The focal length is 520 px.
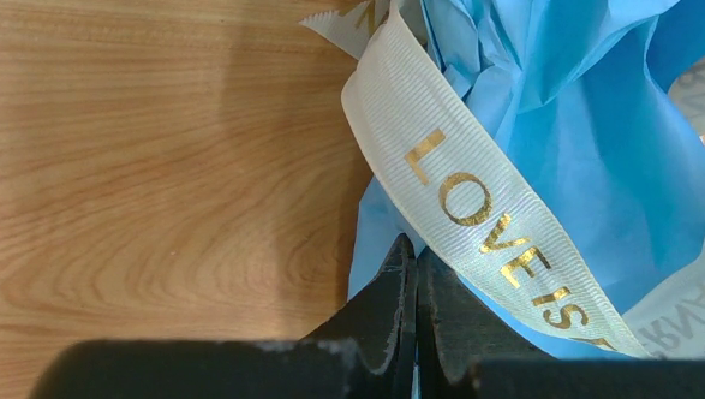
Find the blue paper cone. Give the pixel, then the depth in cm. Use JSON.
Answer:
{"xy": [575, 34], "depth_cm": 11.5}

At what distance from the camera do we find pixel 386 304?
0.309 ft

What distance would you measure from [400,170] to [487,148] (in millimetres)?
19

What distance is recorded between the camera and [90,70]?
0.12 m

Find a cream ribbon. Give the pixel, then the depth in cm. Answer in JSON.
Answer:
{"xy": [467, 202], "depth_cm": 10.5}

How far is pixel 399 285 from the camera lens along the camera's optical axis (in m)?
0.10

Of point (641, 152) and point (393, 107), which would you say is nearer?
point (393, 107)

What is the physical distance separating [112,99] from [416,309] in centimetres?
8.8

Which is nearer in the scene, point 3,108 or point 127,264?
point 3,108

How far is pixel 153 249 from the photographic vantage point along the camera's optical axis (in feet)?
0.48

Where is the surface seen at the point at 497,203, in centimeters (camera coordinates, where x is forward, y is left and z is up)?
(10.3, -3.0, -0.1)

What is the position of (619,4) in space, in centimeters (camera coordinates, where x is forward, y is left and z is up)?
(10.4, -5.8, 4.2)

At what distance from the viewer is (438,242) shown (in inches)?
4.26

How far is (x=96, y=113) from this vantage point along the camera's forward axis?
0.423 feet

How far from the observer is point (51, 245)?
0.13 m

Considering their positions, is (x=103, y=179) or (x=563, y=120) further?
(x=563, y=120)

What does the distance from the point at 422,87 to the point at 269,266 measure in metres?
0.08

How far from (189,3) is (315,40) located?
3.4 cm

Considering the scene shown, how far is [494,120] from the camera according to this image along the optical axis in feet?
0.39
